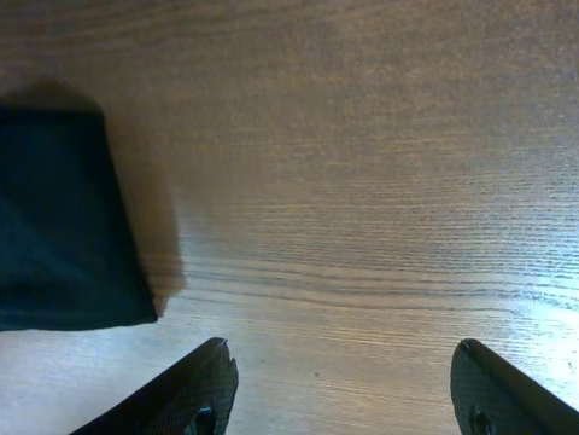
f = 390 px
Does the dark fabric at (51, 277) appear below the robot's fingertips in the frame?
No.

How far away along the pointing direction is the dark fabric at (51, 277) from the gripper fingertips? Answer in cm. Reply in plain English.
The dark fabric at (51, 277) is 16.3 centimetres ahead.

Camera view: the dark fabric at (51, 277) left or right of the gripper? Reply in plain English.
I'd say left.

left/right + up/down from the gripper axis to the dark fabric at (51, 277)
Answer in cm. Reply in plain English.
Move 21.1 centimetres to the left and 8.5 centimetres down.

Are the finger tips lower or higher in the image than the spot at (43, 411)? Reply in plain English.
The finger tips are higher in the image.

